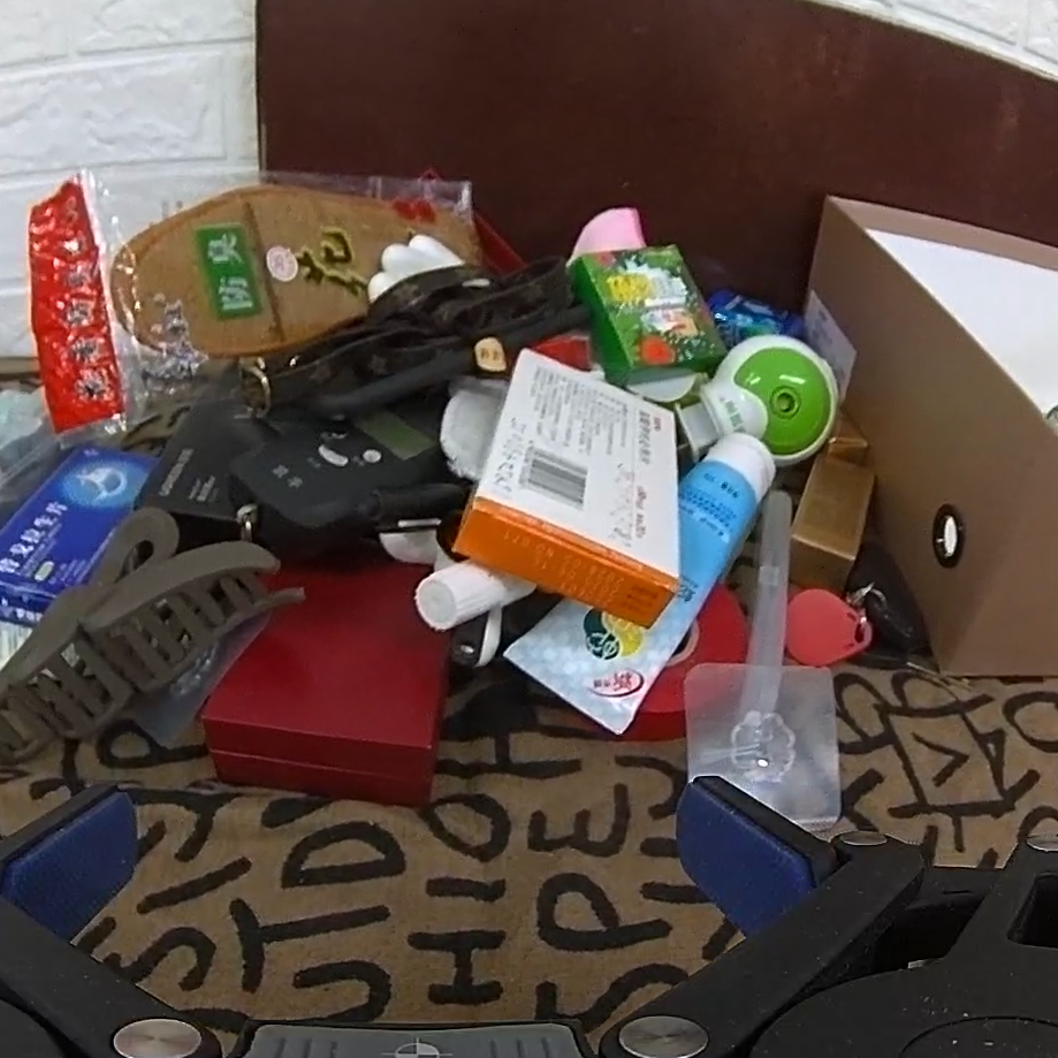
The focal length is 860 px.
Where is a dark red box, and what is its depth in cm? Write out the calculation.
Location: (333, 703)
Endpoints: (236, 661), (444, 691)
Size in pixels = sqrt((444 - 236)**2 + (691 - 661)**2) = 210 px
Actual size ~ 6.6 cm
Depth = focal length * actual size / size in pixels = 860 * 6.6 / 210 = 27.0 cm
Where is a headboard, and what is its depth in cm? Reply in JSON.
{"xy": [577, 85], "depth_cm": 41.6}
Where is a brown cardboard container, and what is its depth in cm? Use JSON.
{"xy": [1043, 553], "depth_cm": 25.9}
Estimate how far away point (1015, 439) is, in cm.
25.5
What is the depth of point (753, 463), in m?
0.314
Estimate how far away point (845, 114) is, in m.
0.399
